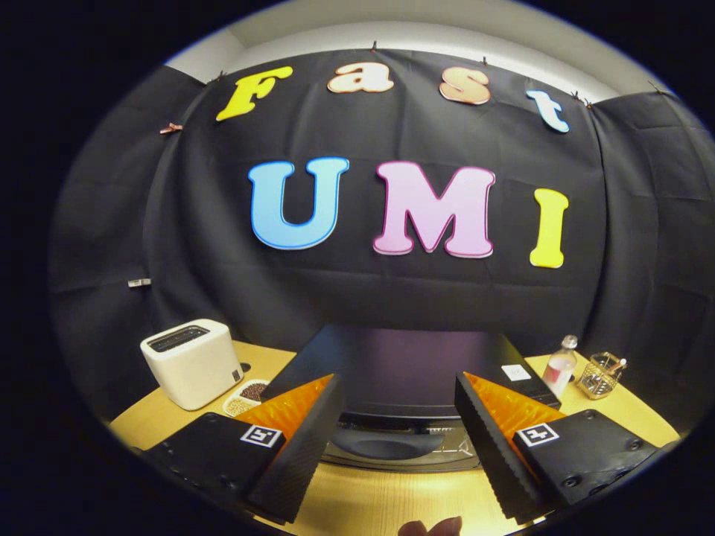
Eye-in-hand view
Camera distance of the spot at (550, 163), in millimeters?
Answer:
543
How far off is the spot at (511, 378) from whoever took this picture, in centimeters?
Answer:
21.5
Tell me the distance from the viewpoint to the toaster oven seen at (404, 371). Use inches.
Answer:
10.3
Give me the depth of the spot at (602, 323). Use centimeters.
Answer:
53.1
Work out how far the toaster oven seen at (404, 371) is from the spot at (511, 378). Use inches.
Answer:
5.1
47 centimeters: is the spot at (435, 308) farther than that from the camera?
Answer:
yep
